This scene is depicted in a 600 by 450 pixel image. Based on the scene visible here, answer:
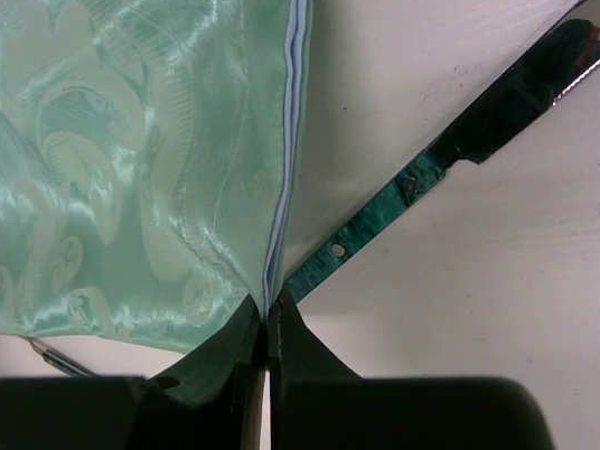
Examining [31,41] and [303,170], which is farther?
[31,41]

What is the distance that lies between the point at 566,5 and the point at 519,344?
0.392 feet

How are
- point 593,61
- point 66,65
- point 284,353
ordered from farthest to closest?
point 66,65, point 593,61, point 284,353

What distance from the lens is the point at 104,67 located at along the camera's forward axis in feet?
0.690

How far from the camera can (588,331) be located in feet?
0.521

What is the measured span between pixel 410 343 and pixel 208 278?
4.15 inches

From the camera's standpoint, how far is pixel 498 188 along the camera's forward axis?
150 millimetres

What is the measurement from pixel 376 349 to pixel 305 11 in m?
0.149

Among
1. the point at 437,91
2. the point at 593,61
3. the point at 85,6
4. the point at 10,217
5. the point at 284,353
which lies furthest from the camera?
the point at 10,217

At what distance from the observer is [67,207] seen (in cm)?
27.9

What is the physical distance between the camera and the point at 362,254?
18.7cm

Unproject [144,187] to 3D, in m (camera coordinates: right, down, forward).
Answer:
(-0.082, -0.020, 0.232)

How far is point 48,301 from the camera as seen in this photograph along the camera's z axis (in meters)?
0.316

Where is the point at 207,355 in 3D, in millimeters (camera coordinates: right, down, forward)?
(-18, 26, 86)

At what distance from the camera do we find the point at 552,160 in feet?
0.456

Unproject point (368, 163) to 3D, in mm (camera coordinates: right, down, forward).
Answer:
(25, -22, 164)

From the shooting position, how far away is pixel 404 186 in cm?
16.1

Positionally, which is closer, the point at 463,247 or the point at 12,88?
the point at 463,247

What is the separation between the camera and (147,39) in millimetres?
191

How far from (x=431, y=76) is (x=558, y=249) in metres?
0.072

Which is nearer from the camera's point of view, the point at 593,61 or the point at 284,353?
the point at 284,353

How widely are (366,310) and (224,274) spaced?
0.072 metres

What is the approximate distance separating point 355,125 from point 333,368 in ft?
0.339
